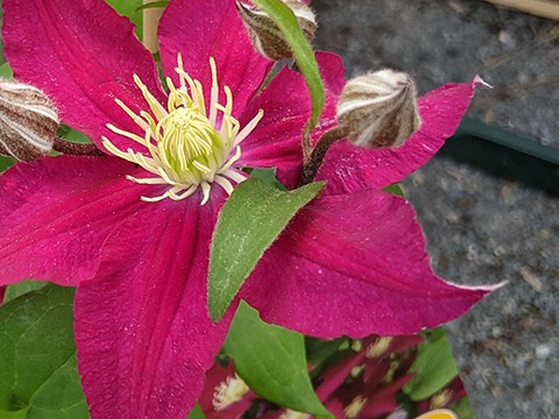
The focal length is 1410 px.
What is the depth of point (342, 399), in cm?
41.1
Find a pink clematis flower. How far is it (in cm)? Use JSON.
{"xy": [188, 189], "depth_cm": 31.9}
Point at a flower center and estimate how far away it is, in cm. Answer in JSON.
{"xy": [185, 139], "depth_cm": 30.9}
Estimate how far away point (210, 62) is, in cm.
31.9
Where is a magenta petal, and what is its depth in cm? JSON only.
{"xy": [147, 332], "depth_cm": 29.7}
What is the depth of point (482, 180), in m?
0.50
